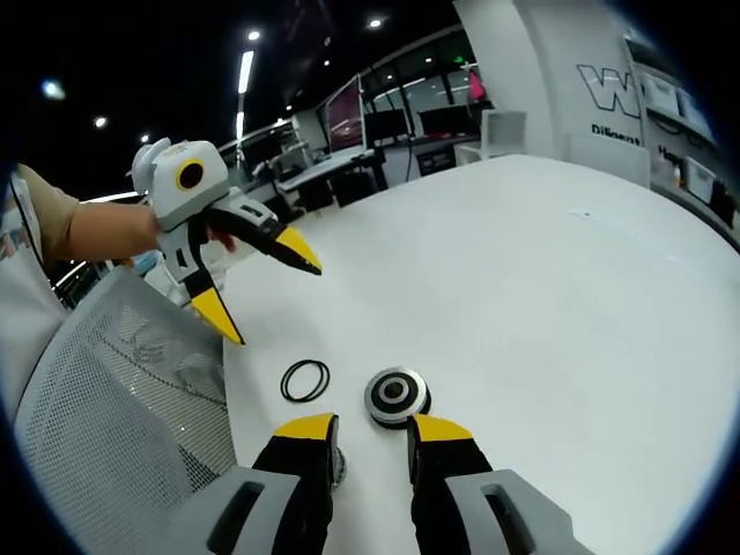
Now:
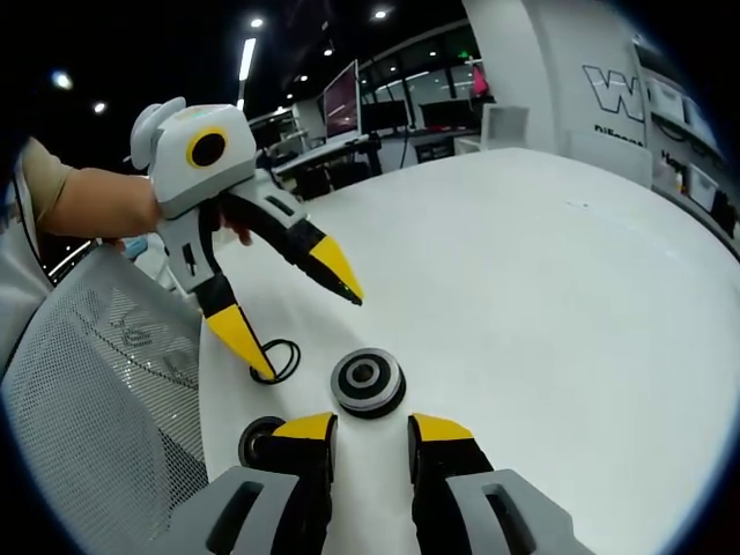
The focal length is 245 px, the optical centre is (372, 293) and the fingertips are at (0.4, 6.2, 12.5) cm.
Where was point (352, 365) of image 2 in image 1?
[383, 383]
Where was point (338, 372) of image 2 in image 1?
[370, 389]
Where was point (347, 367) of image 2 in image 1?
[379, 384]
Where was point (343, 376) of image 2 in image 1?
[376, 393]
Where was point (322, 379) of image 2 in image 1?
[353, 395]
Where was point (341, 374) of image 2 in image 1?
[374, 390]
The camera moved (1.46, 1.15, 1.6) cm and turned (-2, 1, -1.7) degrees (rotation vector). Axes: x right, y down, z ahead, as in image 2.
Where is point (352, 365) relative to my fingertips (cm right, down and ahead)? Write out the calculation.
Same point in image 1: (383, 383)
Lens distortion: too large to triangulate
Depth by eye ≈ 14.1 cm
Right of the camera ≈ -1.2 cm
Down from the camera ≈ 4.3 cm
From the fingertips = (right, down, depth) - fingertips = (-1.2, 4.3, 14.1) - (0.4, 6.2, 12.5) = (-1.6, -1.9, 1.6) cm
If I closed now, would that point be between the fingertips? no
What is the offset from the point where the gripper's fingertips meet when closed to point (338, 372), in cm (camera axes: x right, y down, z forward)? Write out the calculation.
Same point in image 1: (370, 389)
Lens distortion: small
Without the rotation = (370, 389) rotated by (2, -1, 1.7) degrees = (363, 379)
Disparity in x = 363 - 338 = 25 px
Pixels from centre = 363 - 372 = -9 px
Depth = (focal length · move right - pixels from centre · move ahead) / disparity = (245 · 1.46 - (-9) · 1.6) / 25 = (357.7 - (-14.4)) / 25 = 372.1 / 25 = 14.9 cm
Right of the camera ≈ -2.2 cm
Down from the camera ≈ 5.0 cm
From the fingertips = (right, down, depth) - fingertips = (-2.2, 5.0, 14.9) - (0.4, 6.2, 12.5) = (-2.6, -1.2, 2.4) cm
If I closed now, would that point be between the fingertips? no
